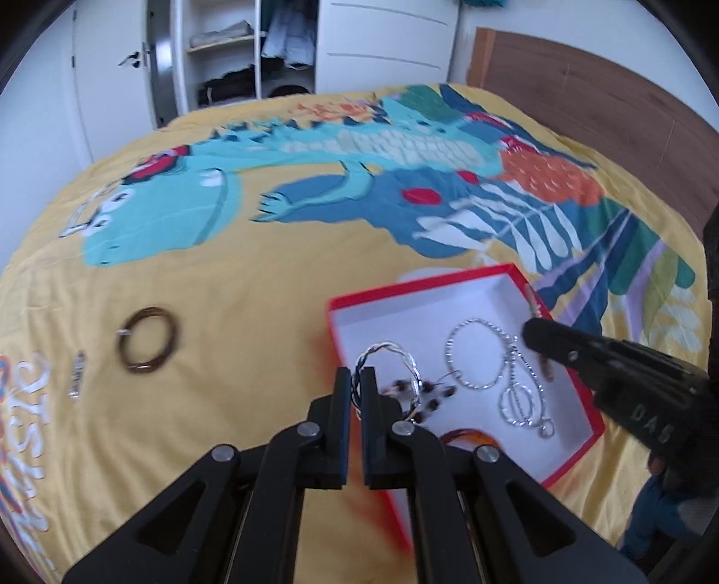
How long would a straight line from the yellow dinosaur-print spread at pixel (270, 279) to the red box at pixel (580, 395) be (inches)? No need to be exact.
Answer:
13
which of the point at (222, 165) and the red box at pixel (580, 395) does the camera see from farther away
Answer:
point at (222, 165)
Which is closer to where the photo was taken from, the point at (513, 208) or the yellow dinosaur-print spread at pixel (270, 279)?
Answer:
yellow dinosaur-print spread at pixel (270, 279)
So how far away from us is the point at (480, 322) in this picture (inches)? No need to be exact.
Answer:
10
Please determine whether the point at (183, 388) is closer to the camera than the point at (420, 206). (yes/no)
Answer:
yes
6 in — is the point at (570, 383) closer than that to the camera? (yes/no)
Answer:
no
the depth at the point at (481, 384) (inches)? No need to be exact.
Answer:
9
